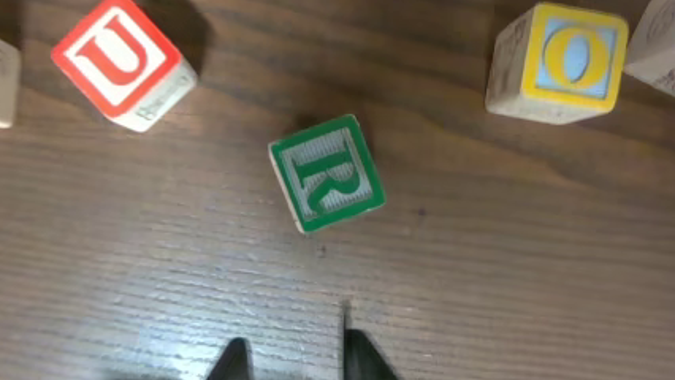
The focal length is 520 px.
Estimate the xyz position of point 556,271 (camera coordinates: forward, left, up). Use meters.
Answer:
(0.195, -0.079, -0.030)

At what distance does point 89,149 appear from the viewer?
18.0cm

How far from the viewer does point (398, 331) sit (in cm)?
19.0

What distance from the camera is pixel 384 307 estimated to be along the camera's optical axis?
7.45 inches

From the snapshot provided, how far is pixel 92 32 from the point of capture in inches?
5.97

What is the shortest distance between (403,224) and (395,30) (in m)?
0.07

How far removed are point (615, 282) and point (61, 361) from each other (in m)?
0.20

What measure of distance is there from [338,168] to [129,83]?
0.227ft

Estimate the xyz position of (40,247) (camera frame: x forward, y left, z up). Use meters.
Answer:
(0.178, 0.109, -0.021)

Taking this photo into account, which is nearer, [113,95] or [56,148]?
[113,95]

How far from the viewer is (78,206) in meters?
0.18

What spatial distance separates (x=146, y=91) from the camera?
0.501 ft

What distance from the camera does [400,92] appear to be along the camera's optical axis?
191 mm

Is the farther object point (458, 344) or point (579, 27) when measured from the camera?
point (458, 344)

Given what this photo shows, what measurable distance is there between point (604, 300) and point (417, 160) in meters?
0.09

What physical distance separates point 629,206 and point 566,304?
0.04 metres

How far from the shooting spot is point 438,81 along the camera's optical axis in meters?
0.19

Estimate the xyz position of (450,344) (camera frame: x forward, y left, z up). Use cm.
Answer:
(19.1, -4.1, -5.6)

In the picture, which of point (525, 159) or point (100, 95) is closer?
point (100, 95)

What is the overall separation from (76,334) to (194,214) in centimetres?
6.2

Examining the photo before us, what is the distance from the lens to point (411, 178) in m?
0.19
